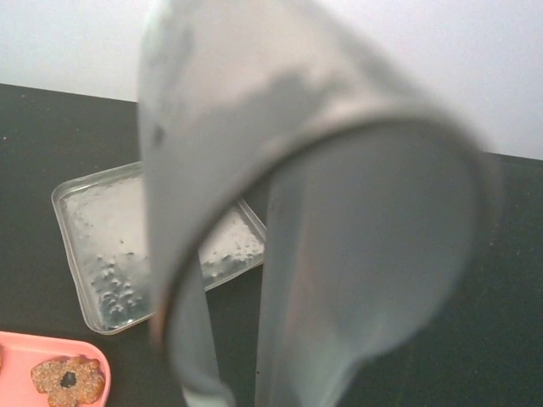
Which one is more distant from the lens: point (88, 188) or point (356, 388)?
For point (88, 188) versus point (356, 388), the deeper object is point (88, 188).
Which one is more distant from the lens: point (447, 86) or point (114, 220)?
For point (447, 86) versus point (114, 220), the deeper object is point (447, 86).
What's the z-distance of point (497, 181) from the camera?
In camera coordinates, point (497, 181) has a depth of 48 cm.
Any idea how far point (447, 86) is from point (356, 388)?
In the real scene, point (447, 86) and point (356, 388) are separated by 39 cm, point to point.
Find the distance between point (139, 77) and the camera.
Judging by eye, point (139, 77) is 51 cm from the camera.
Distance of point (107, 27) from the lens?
From the viewpoint of this photo, point (107, 27) is 47 cm away.
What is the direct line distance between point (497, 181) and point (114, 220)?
A string stretched from point (497, 181) to point (114, 220) would measure 46 cm.
